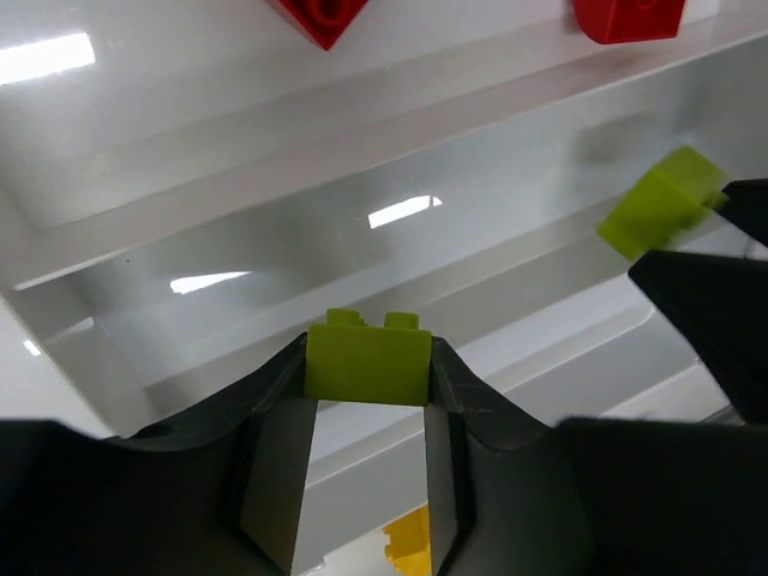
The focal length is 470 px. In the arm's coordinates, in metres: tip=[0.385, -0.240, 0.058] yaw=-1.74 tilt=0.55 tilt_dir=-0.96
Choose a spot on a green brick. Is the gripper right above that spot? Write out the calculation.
Green brick: at (358, 363)
Going straight down, the gripper lands at: (364, 345)
Gap right in the picture: about -0.010 m
Gap up in the picture: about 0.010 m (measured in the arm's xy plane; from this camera angle, the point appears below the landing spot)
Picture right, in the arm's axes = (cos(yaw), sin(yaw)) = (cos(-1.74), sin(-1.74)) = (-0.168, -0.986)
Picture up, in the arm's axes = (-sin(yaw), cos(yaw)) = (0.986, -0.168)
Move = gap right * picture right + gap up * picture up = -0.010 * (-0.168, -0.986) + 0.010 * (0.986, -0.168) = (0.012, 0.008) m
Target = tip + move = (0.385, -0.240) + (0.012, 0.008) = (0.397, -0.232) m
Distance to move = sqrt(0.012^2 + 0.008^2) = 0.014 m
Lined up (within 0.02 m)? 0.014 < 0.02, so yes
